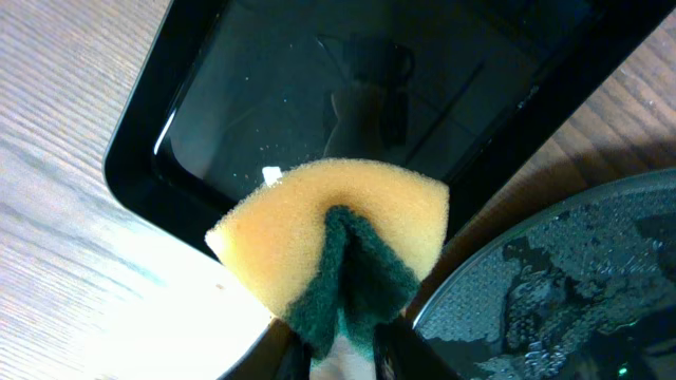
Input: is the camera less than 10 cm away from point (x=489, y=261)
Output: no
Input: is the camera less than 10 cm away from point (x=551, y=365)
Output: no
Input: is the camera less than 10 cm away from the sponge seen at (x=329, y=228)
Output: yes
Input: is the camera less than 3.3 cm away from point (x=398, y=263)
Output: no
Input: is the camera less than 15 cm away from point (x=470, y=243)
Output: no
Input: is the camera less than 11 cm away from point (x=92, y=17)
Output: no
